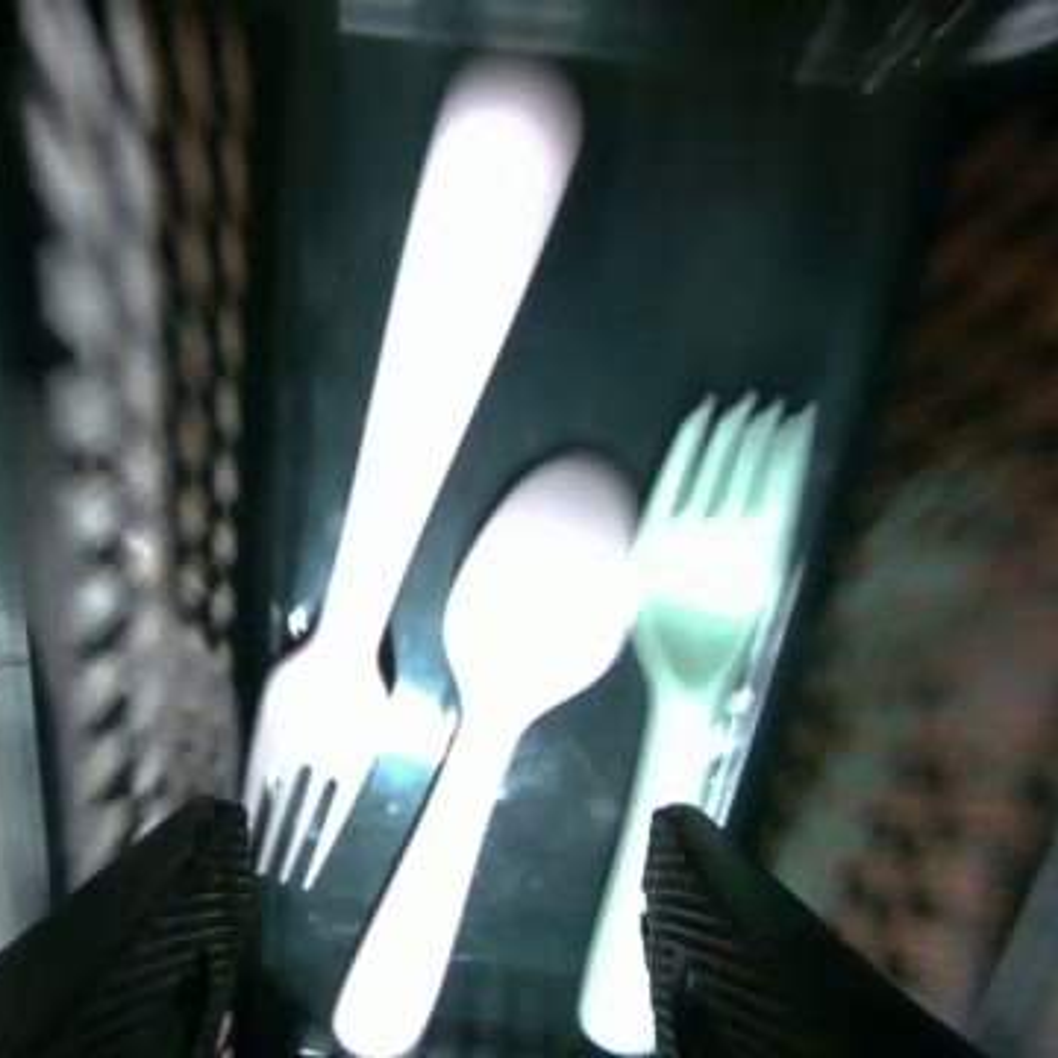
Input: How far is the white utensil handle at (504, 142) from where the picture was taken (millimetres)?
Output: The camera is 150 millimetres from the white utensil handle at (504, 142).
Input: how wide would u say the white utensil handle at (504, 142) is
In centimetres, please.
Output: Close to 1.9 centimetres.
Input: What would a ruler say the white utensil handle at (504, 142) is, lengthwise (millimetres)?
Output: Roughly 108 millimetres at its longest.
